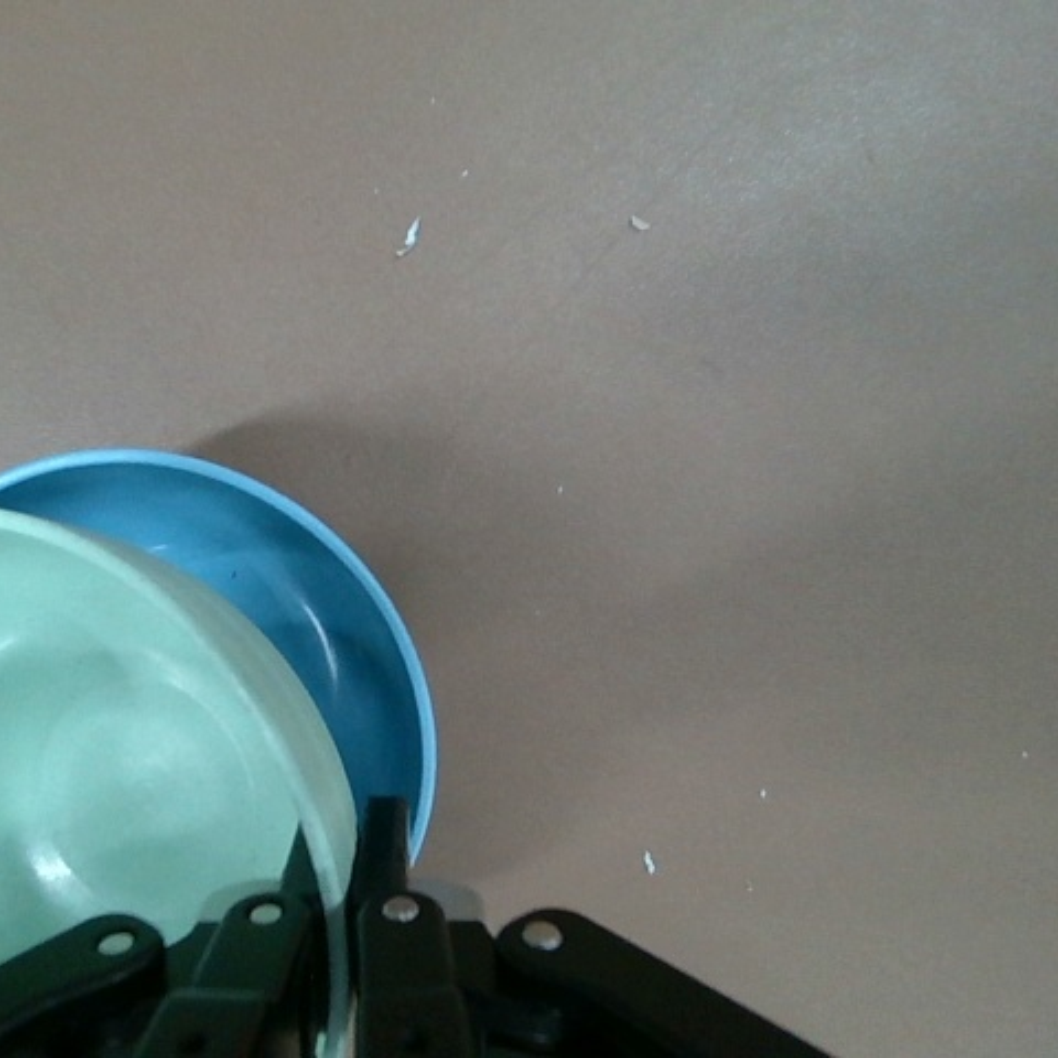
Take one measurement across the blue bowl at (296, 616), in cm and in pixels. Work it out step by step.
True size ≈ 11.0 cm
Edge pixels: (67, 455), (437, 747)
Size in pixels = √((437 - 67)² + (747 - 455)²) = 471 px
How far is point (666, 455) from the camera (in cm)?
22.1
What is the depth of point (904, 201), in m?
0.21
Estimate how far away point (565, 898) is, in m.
0.24
